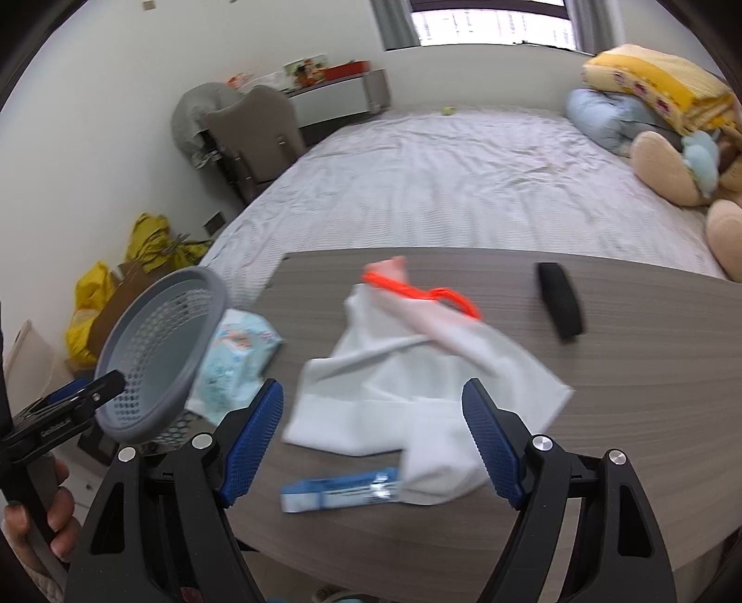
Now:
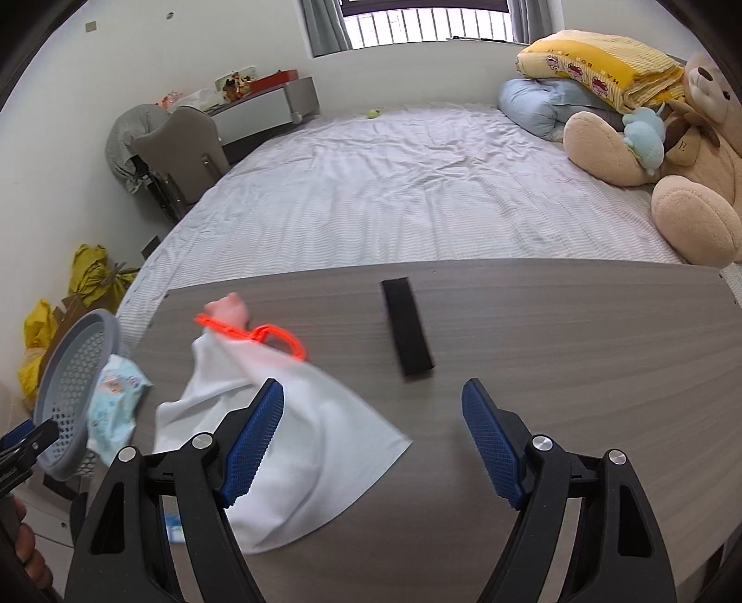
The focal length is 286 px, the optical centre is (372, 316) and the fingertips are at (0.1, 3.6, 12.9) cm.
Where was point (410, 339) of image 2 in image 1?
[571, 310]
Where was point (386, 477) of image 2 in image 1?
[556, 418]
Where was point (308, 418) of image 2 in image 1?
[493, 369]
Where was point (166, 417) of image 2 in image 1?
[317, 373]
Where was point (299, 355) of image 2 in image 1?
[476, 316]
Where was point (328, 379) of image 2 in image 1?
[503, 338]
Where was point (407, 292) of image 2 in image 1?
[562, 274]
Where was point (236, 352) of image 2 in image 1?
[414, 309]
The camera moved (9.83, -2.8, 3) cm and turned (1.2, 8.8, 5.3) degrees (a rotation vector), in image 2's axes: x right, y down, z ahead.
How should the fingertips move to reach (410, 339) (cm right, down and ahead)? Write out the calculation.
Same point in image 1: (571, 310)
Lens distortion: too large to triangulate
Estimated depth ≈ 16.9 cm
Right of the camera = (x - centre x) × depth / focal length = (410 - 372) × 16.9 / 286 = 2.2 cm
Down from the camera = (y - centre y) × depth / focal length = (339 - 316) × 16.9 / 286 = 1.4 cm
From the fingertips = (right, down, depth) - fingertips = (2.2, 1.4, 16.9) - (0.1, 3.6, 12.9) = (2.1, -2.2, 4.0) cm
Between the fingers? no
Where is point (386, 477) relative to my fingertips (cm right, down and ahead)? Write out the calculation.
Same point in image 1: (556, 418)
Lens distortion: too large to triangulate
Estimated depth ≈ 14.3 cm
Right of the camera ≈ 0.8 cm
Down from the camera ≈ 9.0 cm
From the fingertips = (right, down, depth) - fingertips = (0.8, 9.0, 14.3) - (0.1, 3.6, 12.9) = (0.7, 5.4, 1.4) cm
Between the fingers? no
